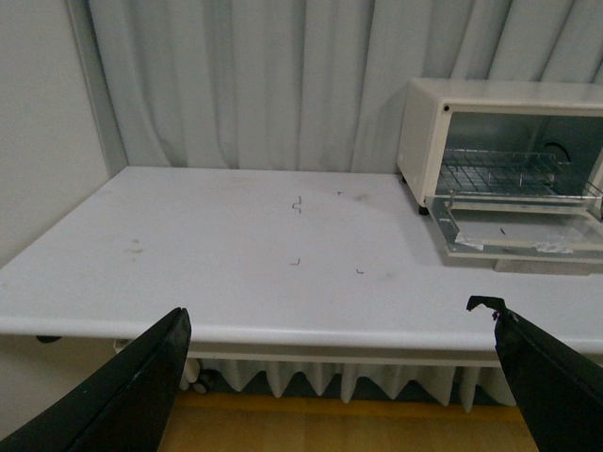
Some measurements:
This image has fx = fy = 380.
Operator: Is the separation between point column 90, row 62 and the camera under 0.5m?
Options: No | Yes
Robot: No
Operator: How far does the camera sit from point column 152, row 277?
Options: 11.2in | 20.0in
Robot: 20.0in
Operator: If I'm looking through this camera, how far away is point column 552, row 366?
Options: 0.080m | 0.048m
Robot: 0.080m
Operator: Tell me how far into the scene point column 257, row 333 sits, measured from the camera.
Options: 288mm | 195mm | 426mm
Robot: 426mm
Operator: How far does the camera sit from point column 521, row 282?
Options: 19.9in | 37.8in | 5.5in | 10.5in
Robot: 19.9in
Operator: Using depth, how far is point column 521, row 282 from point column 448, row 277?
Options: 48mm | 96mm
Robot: 96mm
